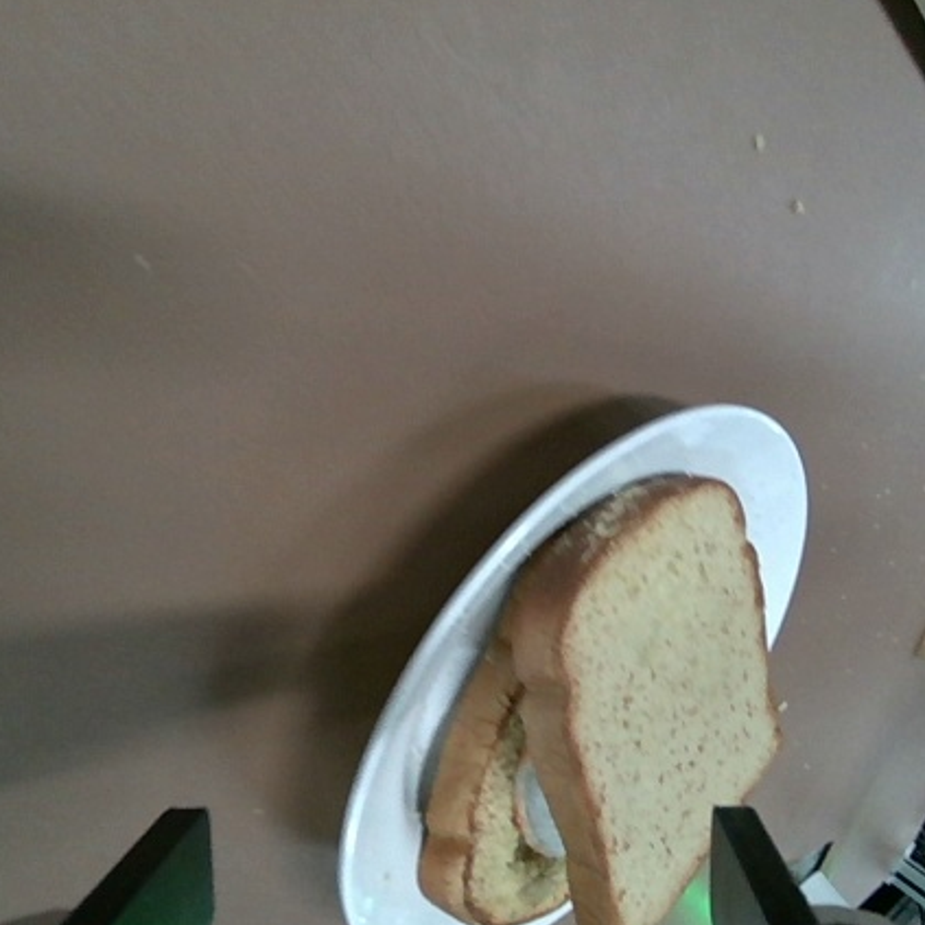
Checking the bread located at 633,619 against the plate located at 735,445, the one nearer my gripper is the bread.
